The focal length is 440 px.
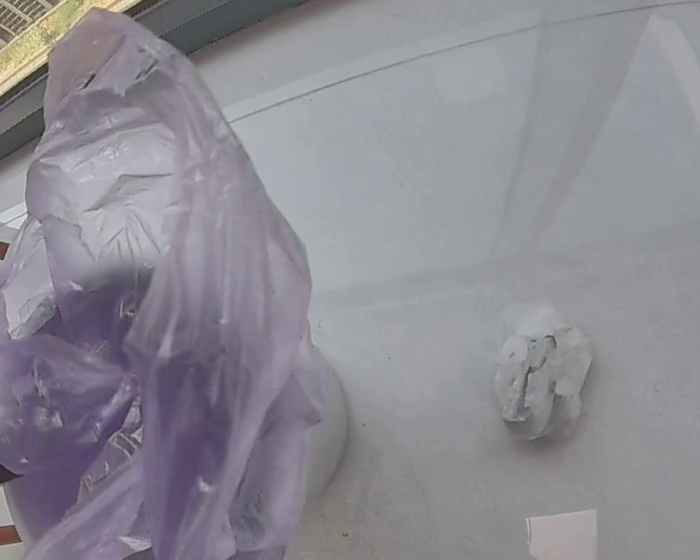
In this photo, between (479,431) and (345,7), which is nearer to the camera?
(479,431)

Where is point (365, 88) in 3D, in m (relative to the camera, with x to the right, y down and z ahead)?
(0.025, -0.205, 0.484)

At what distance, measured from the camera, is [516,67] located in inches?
17.79

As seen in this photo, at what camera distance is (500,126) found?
1.453 ft

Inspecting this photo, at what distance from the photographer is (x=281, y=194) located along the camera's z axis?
48.0 cm

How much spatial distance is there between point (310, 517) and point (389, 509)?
0.075 metres

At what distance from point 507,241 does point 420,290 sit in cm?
9.0

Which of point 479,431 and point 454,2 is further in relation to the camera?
point 454,2

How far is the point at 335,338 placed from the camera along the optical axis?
0.432m

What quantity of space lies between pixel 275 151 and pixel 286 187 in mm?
47

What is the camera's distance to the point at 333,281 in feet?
1.460

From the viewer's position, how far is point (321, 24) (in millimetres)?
514

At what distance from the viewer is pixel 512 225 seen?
42.1cm

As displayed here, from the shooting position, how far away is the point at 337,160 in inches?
18.62

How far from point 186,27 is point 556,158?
45.2 cm

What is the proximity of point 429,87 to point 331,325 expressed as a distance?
0.264 metres

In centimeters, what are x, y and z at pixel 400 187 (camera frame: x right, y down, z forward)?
(5.1, -8.9, 45.1)

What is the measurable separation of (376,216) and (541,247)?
0.154 m

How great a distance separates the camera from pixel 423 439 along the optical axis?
39.3 cm

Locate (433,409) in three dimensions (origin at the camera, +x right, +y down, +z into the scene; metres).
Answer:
(0.077, 0.110, 0.398)

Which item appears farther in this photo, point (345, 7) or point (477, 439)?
point (345, 7)
